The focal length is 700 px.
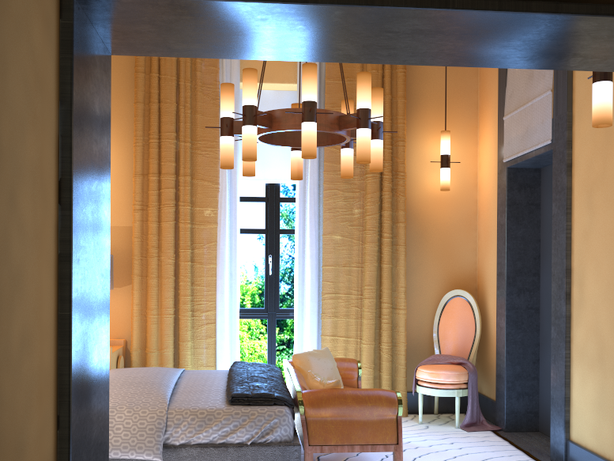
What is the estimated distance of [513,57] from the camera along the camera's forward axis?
266 cm

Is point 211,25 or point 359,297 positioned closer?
point 211,25

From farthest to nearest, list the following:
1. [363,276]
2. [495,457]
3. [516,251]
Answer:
1. [363,276]
2. [516,251]
3. [495,457]

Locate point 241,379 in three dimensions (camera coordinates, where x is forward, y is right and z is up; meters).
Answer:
(4.43, -0.42, -0.95)

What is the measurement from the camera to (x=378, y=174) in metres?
6.25

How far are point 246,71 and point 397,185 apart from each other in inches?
99.4

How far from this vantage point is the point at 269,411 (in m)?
3.88

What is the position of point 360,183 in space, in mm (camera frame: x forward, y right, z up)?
(6320, 482, 422)

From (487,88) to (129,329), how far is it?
3.86 m

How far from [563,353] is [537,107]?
1787 millimetres

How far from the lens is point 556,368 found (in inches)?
186

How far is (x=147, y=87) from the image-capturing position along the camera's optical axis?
6.19m

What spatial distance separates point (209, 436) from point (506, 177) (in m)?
3.31

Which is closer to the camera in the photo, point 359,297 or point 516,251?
point 516,251

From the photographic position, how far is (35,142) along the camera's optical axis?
1837 mm

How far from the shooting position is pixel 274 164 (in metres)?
6.62

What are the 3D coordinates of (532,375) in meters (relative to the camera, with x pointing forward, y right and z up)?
(5.67, 1.84, -1.18)

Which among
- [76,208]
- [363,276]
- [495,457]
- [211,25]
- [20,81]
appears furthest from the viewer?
[363,276]

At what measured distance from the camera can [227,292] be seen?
6.17 meters

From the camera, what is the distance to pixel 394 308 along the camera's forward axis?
627cm

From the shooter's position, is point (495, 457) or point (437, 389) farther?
point (437, 389)

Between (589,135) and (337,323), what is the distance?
8.99 feet

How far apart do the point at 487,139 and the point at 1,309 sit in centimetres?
538
